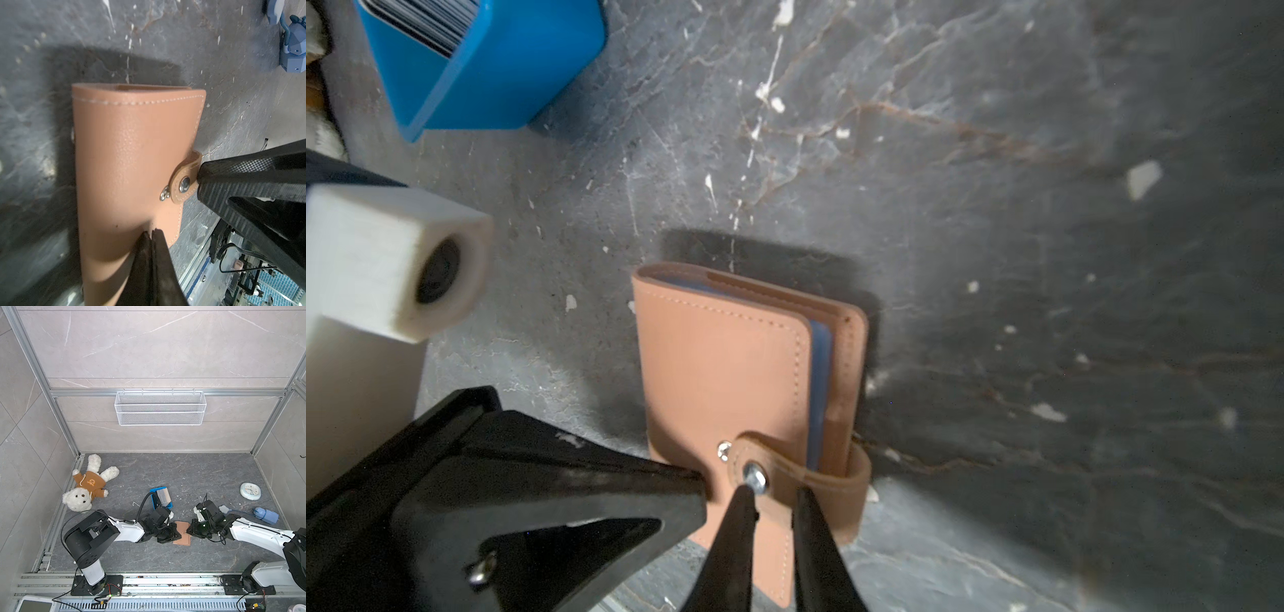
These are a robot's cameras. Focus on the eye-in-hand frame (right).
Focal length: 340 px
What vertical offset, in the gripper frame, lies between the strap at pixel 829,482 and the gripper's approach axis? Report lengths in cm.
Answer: up: 0.7 centimetres
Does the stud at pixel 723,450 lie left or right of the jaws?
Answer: left
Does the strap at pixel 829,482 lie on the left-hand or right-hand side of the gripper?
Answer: right
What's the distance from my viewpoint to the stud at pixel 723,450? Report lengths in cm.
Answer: 11.1 centimetres
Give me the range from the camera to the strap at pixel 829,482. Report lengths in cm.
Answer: 9.1 centimetres
